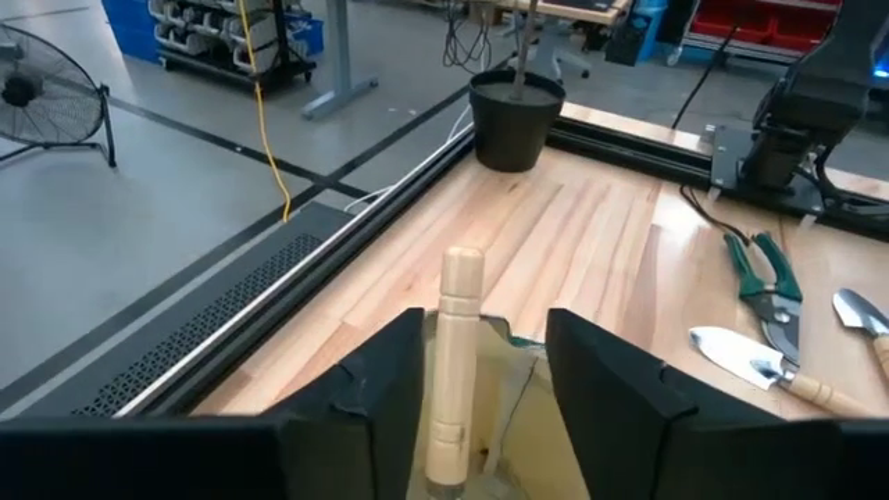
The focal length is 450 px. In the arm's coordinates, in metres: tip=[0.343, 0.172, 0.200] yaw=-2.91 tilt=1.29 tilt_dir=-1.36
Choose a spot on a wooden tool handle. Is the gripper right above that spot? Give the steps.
Wooden tool handle: at (807, 388)
Spot straight below the gripper: below the picture
Error right in the picture ≈ 0.279 m
Error up in the picture ≈ 0.140 m
Picture right, in the arm's axes = (cos(yaw), sin(yaw)) = (cos(-2.91), sin(-2.91)) = (-0.973, -0.230)
Picture up, in the arm's axes = (-sin(yaw), cos(yaw)) = (0.230, -0.973)
Move = error right · picture right + error up · picture up = 0.279 · (-0.973, -0.230) + 0.140 · (0.230, -0.973) = (-0.239, -0.200) m
Target = tip + move = (0.343, 0.172) + (-0.239, -0.200) = (0.104, -0.028) m
Length of the move = √((-0.239)² + (-0.200)²) = 0.312 m
Lined up (within 0.02 m)? 0.312 ≥ 0.02, so no
